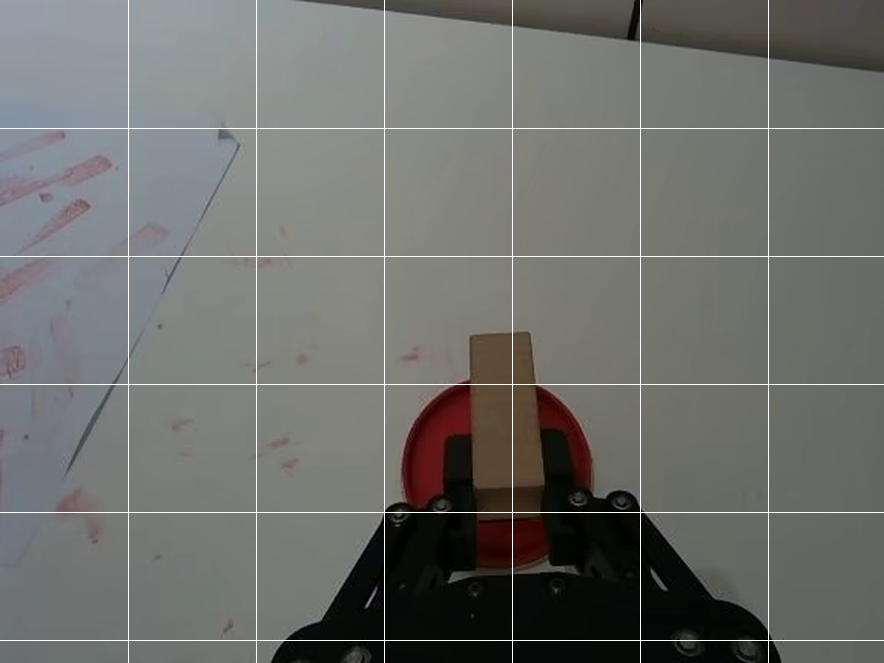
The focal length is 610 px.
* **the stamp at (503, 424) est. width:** 1.8 centimeters
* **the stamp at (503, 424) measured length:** 5.0 centimeters
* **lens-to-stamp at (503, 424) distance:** 16.2 centimeters
